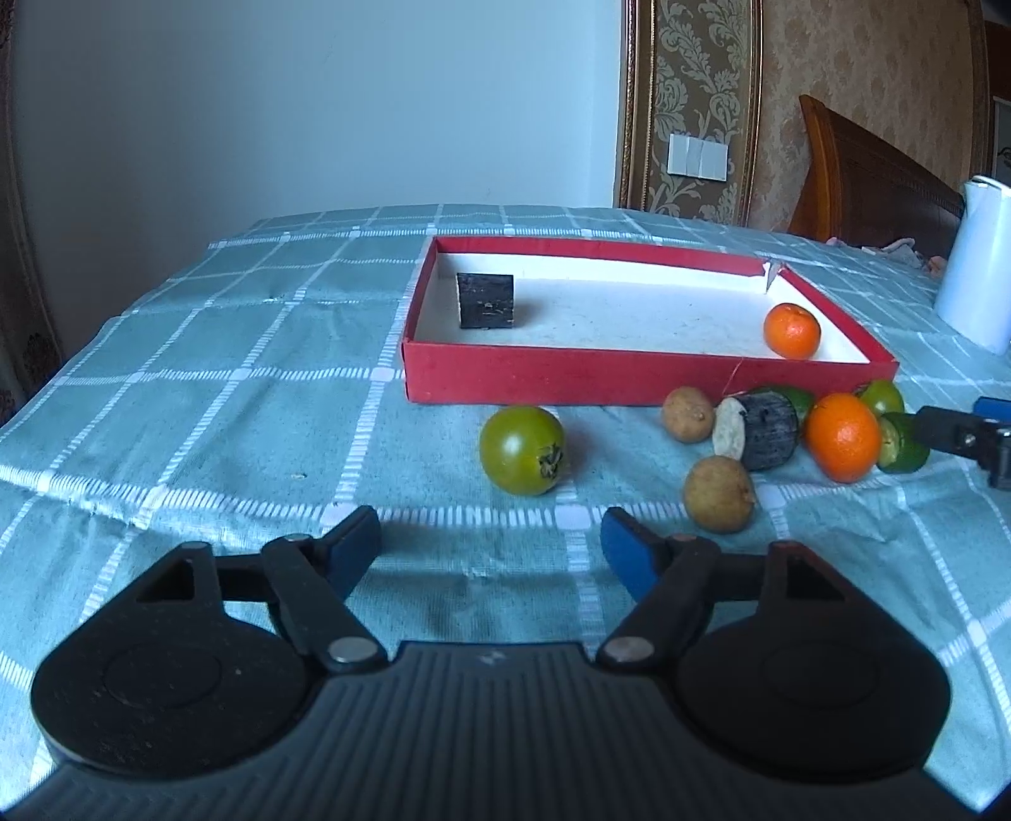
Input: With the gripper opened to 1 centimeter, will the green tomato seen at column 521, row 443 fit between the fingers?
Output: no
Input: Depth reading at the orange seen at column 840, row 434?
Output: 17.1 centimeters
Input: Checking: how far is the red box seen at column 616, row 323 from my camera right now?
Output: 31.4 centimeters
